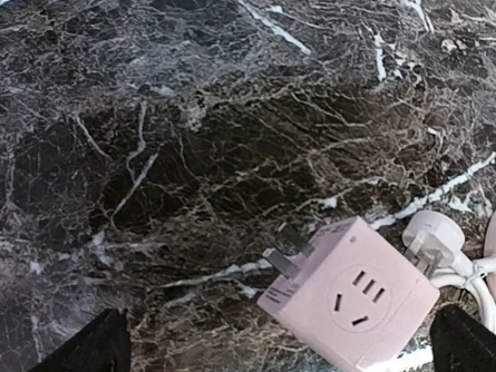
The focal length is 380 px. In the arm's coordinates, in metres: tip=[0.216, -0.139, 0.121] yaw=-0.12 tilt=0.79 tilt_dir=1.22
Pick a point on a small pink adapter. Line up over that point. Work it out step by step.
Small pink adapter: at (351, 297)
Spot straight below the gripper: (239, 297)
Gap right in the picture ≈ 0.042 m
Gap up in the picture ≈ 0.003 m
Picture right, in the arm's axes = (cos(yaw), sin(yaw)) = (cos(-0.12), sin(-0.12)) = (0.993, -0.120)
Picture up, in the arm's axes = (-sin(yaw), cos(yaw)) = (0.120, 0.993)
Move = gap right × picture right + gap up × picture up = 0.042 × (0.993, -0.120) + 0.003 × (0.120, 0.993) = (0.042, -0.002) m
New position = tip + move = (0.216, -0.139) + (0.042, -0.002) = (0.258, -0.141) m
Distance to move = √(0.042² + (-0.002)²) = 0.042 m
Already lined up (within 0.02 m)? 0.042 ≥ 0.02, so no
